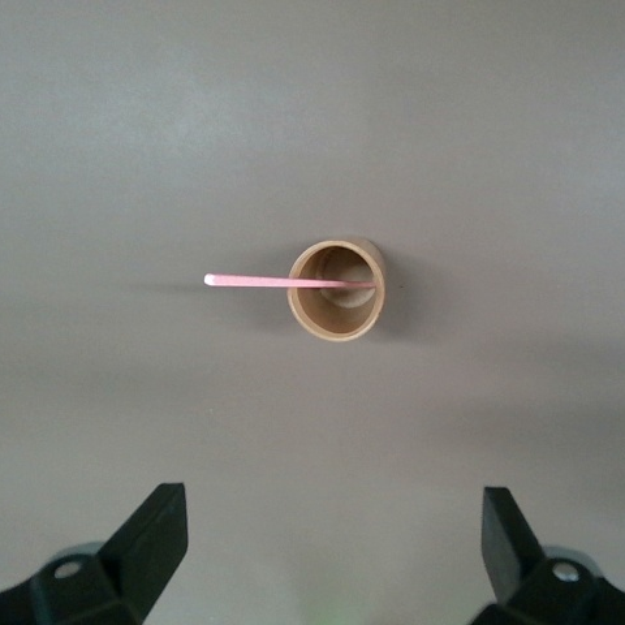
Increasing the gripper's distance from the wooden cup located at 339,315 requires a lateral move to the right.
The sideways direction that takes the gripper toward the thin pink chopstick located at 215,280 is left.
